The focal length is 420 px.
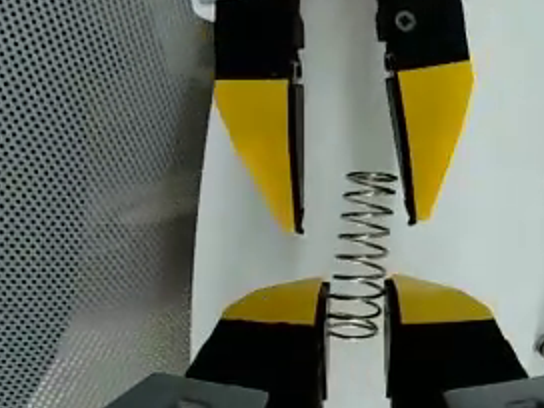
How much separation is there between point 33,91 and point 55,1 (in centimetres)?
4.3

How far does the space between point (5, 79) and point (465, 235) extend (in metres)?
0.23

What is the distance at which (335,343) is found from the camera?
8.42 inches

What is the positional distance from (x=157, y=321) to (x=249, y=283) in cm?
7.3

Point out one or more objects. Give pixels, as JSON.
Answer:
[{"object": "spring", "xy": [365, 235]}]

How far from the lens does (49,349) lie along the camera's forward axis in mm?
201

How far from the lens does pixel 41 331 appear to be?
0.652 feet

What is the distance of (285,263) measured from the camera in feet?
0.71

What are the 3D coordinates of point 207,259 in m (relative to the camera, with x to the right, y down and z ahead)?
(-0.035, 0.030, 0.225)

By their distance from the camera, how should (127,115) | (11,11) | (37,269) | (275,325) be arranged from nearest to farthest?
(275,325) < (11,11) < (37,269) < (127,115)

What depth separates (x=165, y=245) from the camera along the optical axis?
0.854 feet

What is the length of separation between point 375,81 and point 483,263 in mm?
112

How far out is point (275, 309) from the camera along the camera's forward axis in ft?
0.33

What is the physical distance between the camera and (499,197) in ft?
0.65

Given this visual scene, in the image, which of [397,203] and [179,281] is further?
[179,281]

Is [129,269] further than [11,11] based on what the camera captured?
Yes

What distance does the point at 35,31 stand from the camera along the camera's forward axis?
0.16 metres

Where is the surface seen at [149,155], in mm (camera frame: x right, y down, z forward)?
(-73, -26, 243)
